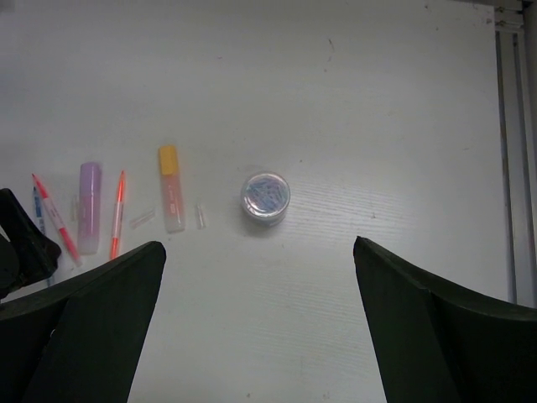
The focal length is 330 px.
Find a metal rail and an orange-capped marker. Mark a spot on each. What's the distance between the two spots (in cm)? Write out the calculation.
Metal rail: at (512, 151), depth ≈ 48.1 cm
Orange-capped marker: at (172, 187), depth ≈ 43.2 cm
Offset in the image plane ≈ 48.6 cm
Depth offset = 48.1 − 43.2 = 4.9 cm
Total distance = √(offset in the image plane² + depth offset²) = √(48.6² + 4.9²) = 48.8 cm
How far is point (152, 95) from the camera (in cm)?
48.1
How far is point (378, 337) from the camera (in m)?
0.117
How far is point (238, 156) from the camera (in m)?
0.460
